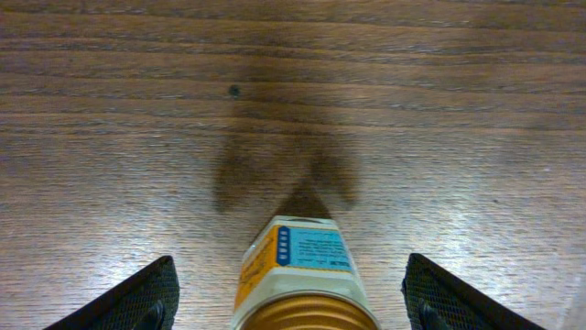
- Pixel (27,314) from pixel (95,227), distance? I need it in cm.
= 6
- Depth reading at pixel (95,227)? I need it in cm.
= 11
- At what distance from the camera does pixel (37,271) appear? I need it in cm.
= 12
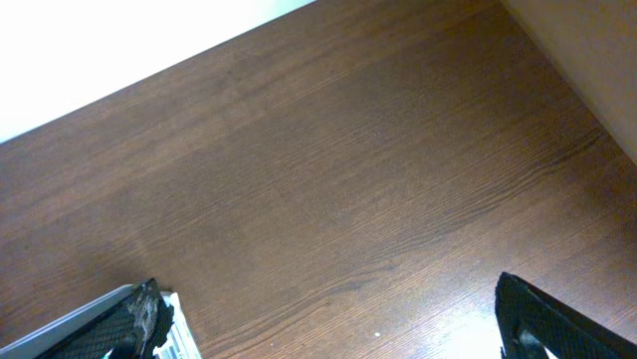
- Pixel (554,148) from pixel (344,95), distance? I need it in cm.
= 31
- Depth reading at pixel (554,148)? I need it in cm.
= 46
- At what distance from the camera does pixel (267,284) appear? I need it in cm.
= 42
